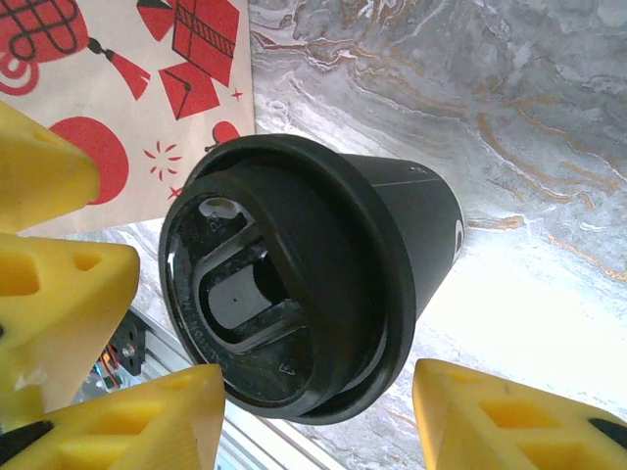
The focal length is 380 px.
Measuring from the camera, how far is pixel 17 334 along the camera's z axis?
5.5cm

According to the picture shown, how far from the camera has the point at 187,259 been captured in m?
0.113

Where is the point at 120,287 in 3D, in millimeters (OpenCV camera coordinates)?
(-41, 11, 81)

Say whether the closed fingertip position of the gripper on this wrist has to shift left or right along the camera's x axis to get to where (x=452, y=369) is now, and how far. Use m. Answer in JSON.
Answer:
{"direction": "right", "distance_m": 0.029}

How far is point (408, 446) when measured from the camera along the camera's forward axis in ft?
0.761

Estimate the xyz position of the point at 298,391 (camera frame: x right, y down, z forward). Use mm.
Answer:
(-4, 39, 95)

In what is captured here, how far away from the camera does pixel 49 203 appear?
0.344 feet

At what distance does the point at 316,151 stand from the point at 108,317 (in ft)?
0.202

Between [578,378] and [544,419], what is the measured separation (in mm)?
135

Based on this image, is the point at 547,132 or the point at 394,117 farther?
the point at 394,117

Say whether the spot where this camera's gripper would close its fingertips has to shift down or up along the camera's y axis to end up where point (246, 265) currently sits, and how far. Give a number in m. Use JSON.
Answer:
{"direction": "up", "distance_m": 0.028}

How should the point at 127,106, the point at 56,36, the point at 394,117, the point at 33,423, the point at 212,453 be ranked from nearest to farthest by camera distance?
the point at 33,423 → the point at 212,453 → the point at 56,36 → the point at 127,106 → the point at 394,117

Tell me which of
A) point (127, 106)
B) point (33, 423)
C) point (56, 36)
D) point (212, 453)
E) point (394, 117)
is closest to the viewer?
point (33, 423)

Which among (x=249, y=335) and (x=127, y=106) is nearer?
(x=249, y=335)

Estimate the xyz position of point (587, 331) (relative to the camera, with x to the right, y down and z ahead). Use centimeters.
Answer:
(11.8, 4.2, 16.4)

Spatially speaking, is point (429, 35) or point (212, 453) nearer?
point (212, 453)

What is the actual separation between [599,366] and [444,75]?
0.479 feet

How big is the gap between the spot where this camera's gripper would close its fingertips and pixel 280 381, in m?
0.012

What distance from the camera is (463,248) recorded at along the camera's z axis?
0.615ft

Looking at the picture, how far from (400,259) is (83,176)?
0.089 metres

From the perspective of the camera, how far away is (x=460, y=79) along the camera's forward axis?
172 mm

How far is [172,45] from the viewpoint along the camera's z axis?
181mm

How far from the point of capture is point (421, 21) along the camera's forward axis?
0.579 ft

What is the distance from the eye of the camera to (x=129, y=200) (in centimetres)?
17.6

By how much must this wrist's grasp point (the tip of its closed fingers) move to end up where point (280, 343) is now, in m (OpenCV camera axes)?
(-0.010, -0.008, 0.002)

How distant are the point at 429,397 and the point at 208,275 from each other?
0.065 meters

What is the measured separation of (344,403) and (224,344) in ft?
0.120
